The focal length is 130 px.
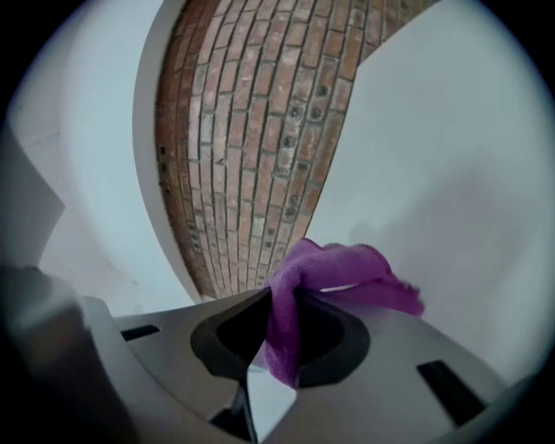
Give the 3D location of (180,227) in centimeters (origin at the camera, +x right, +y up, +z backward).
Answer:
(-55.2, -1.8, -62.1)

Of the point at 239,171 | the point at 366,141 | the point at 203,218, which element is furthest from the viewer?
the point at 203,218

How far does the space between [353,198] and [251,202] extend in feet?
1.220

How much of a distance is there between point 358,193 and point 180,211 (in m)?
0.732

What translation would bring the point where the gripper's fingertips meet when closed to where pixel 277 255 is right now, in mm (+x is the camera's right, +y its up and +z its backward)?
(-7, -104, -545)

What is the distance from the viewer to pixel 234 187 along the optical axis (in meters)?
0.476

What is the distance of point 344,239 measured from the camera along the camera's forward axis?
25.7cm

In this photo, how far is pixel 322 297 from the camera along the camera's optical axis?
92mm

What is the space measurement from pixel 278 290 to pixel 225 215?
1.714 feet

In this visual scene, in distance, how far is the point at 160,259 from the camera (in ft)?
1.871

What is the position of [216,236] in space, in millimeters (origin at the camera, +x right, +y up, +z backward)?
(-328, -61, -626)

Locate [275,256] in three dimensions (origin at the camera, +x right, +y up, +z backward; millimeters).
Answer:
(-28, -163, -657)

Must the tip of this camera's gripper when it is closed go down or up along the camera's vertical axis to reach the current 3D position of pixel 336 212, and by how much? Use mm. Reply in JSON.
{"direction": "up", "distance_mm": 84}

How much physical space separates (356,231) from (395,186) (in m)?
0.104

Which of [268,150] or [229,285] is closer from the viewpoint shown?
[268,150]

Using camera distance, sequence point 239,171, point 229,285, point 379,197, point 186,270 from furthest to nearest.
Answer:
1. point 229,285
2. point 186,270
3. point 239,171
4. point 379,197

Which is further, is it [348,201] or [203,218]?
[203,218]

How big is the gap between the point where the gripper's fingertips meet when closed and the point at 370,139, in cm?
29.7

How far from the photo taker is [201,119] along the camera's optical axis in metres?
0.342

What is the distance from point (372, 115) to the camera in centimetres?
18.5

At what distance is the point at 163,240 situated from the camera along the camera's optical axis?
52.5 centimetres

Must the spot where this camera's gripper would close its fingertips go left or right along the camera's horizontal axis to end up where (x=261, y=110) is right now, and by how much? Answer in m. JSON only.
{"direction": "left", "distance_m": 0.053}

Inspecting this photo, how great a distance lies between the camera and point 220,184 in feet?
1.554

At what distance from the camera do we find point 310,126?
1.121 feet

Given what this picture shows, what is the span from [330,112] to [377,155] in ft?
0.844

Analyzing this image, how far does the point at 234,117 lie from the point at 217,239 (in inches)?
21.68

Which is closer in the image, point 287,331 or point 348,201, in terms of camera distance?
point 287,331
